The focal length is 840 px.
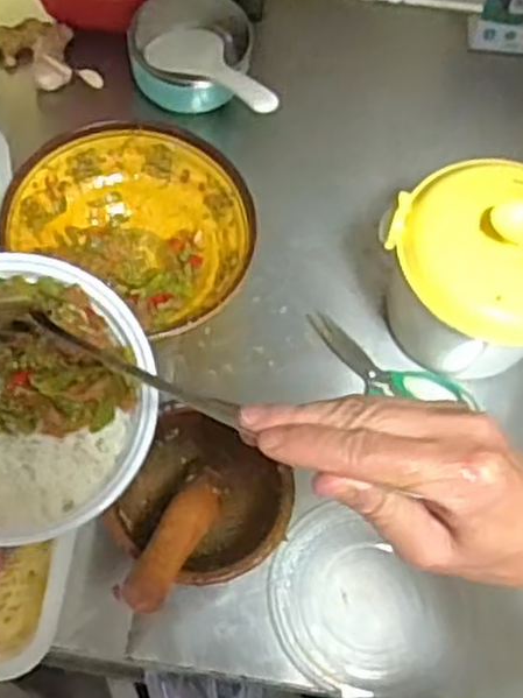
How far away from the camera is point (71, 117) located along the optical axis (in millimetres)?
949

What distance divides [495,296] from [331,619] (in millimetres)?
298

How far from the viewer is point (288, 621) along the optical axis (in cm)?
70.6

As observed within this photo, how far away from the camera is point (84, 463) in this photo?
483 millimetres

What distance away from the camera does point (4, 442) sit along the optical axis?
0.472 meters

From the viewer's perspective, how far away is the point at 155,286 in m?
0.793

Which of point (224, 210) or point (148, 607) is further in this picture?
point (224, 210)

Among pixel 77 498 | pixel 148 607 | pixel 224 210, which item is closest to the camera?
pixel 77 498

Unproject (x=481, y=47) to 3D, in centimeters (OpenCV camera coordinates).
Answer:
(24.2, -33.3, 98.9)

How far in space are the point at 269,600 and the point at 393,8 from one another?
0.708 m

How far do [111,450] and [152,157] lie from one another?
40.7 cm

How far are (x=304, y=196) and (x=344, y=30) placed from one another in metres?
0.305

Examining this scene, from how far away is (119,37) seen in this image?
911 mm

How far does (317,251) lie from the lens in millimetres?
840

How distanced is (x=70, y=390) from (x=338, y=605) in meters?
0.355

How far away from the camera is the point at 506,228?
2.299ft

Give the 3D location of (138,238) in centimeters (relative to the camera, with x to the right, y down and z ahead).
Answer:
(-12.3, -10.8, 83.4)

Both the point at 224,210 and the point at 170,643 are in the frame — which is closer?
the point at 170,643

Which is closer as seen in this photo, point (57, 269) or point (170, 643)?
point (57, 269)

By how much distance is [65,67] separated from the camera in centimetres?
91.1

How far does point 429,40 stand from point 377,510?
815 mm

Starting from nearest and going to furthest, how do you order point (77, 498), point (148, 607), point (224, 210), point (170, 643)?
1. point (77, 498)
2. point (148, 607)
3. point (170, 643)
4. point (224, 210)

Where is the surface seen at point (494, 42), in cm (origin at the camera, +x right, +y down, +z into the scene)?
(25.4, -33.6, 98.3)
